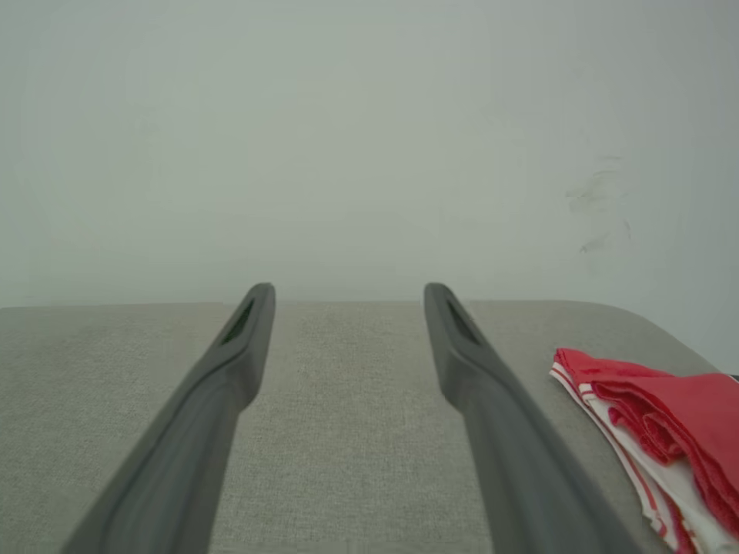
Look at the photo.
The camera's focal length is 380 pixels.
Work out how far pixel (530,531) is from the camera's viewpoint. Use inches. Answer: 2.2 in
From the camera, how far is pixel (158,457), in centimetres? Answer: 5.8 cm
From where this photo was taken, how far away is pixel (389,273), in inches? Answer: 27.8 in
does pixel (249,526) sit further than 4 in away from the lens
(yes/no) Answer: yes
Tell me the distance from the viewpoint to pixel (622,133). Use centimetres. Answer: 60.3 cm
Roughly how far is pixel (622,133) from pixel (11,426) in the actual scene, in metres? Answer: 0.847 m
